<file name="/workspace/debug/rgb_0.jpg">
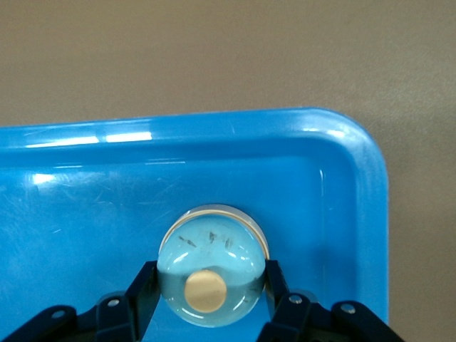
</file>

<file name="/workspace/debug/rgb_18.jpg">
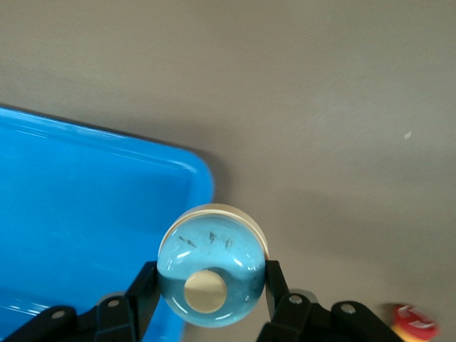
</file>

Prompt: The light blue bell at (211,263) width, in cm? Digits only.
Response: 5.4

